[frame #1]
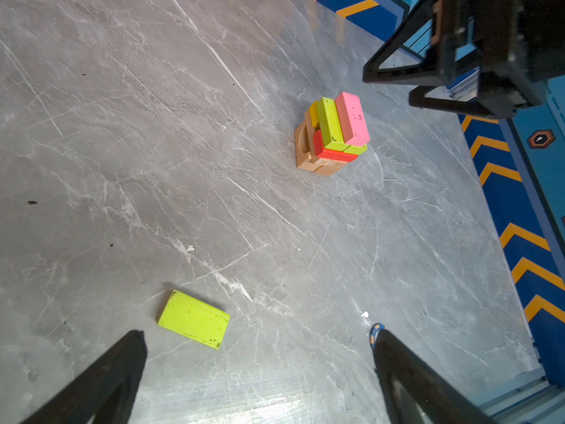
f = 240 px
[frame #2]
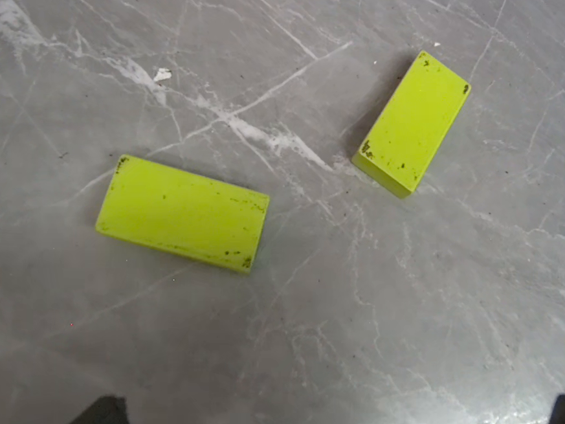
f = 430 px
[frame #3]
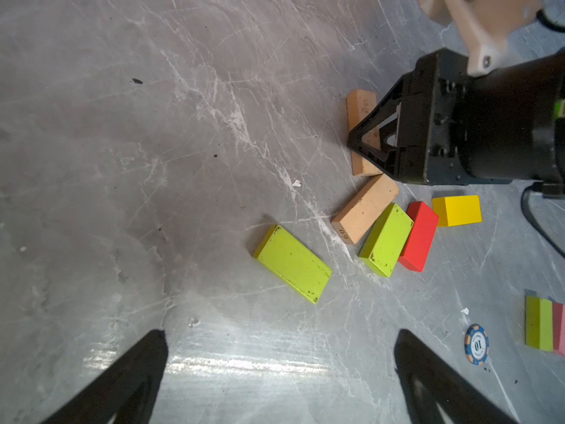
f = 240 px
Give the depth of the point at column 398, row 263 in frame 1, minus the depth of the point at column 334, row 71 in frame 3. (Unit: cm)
17.3

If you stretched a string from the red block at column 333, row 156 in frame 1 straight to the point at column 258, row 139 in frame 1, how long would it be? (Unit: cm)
10.2

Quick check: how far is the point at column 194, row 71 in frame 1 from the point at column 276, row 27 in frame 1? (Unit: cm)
20.4

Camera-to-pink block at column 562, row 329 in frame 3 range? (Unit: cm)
32.5

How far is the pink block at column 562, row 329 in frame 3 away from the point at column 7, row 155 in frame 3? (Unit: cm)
59.5

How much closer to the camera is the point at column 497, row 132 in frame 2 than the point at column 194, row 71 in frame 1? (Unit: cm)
9.5

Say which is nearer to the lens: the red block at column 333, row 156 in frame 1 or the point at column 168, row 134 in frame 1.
point at column 168, row 134 in frame 1

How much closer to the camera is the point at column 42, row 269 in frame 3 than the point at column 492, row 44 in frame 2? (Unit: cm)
7.6

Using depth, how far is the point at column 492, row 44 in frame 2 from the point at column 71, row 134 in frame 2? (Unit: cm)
20.8

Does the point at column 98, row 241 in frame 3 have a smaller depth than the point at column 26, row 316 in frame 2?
yes

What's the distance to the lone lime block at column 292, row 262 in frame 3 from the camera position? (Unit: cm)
18.4

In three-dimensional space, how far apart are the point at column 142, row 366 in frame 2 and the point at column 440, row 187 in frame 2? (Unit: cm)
14.5

